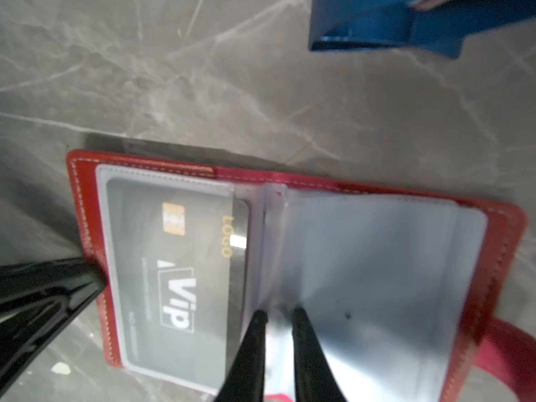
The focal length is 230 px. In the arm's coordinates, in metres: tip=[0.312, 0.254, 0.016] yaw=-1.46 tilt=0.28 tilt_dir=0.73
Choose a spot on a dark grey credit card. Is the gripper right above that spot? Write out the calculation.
Dark grey credit card: at (175, 261)
Where the gripper would land: (270, 323)
Error right in the picture: about -0.040 m
Error up in the picture: about 0.023 m
Picture right, in the arm's axes = (cos(yaw), sin(yaw)) = (cos(-1.46), sin(-1.46)) = (0.111, -0.994)
Picture up, in the arm's axes = (-sin(yaw), cos(yaw)) = (0.994, 0.111)
Move = error right * picture right + error up * picture up = -0.040 * (0.111, -0.994) + 0.023 * (0.994, 0.111) = (0.018, 0.042) m
Target = tip + move = (0.312, 0.254) + (0.018, 0.042) = (0.330, 0.296) m
Length of the move = sqrt(0.018^2 + 0.042^2) = 0.046 m
Lined up (within 0.02 m)? 0.046 >= 0.02, so no
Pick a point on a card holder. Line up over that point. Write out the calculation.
Card holder: at (504, 239)
Where the gripper would land: (270, 323)
Error right in the picture: about 0.078 m
Error up in the picture: about 0.039 m
Picture right, in the arm's axes = (cos(yaw), sin(yaw)) = (cos(-1.46), sin(-1.46)) = (0.111, -0.994)
Picture up, in the arm's axes = (-sin(yaw), cos(yaw)) = (0.994, 0.111)
Move = error right * picture right + error up * picture up = 0.078 * (0.111, -0.994) + 0.039 * (0.994, 0.111) = (0.047, -0.073) m
Target = tip + move = (0.312, 0.254) + (0.047, -0.073) = (0.359, 0.181) m
Length of the move = sqrt(0.047^2 + (-0.073)^2) = 0.087 m
Lined up before the move (within 0.02 m)? 0.087 >= 0.02, so no
